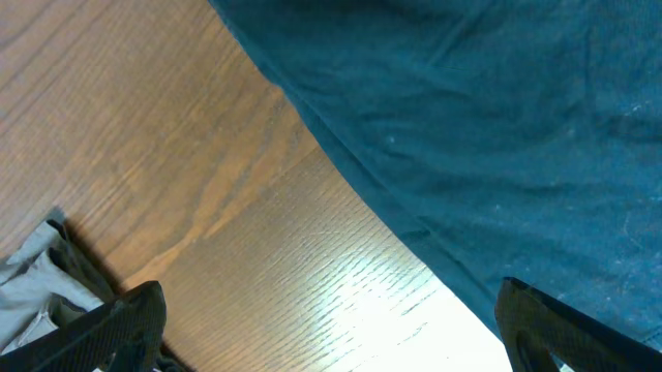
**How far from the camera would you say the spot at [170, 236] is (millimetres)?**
293 mm

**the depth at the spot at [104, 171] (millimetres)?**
294 mm

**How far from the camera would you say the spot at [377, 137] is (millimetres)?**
239 mm

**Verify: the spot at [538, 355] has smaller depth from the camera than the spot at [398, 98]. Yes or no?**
yes

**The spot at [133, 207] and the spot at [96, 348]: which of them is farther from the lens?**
the spot at [133, 207]

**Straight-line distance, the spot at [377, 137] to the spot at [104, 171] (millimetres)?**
239 mm

